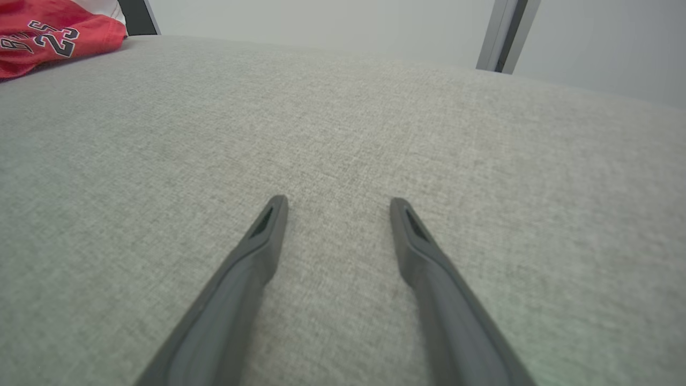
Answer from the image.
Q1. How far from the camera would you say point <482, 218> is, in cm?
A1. 9.7

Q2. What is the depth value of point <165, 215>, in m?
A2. 0.101

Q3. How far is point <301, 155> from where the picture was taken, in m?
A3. 0.125

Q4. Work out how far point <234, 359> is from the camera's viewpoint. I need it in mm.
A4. 61

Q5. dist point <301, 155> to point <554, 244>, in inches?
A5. 4.2

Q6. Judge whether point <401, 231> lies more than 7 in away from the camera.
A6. no

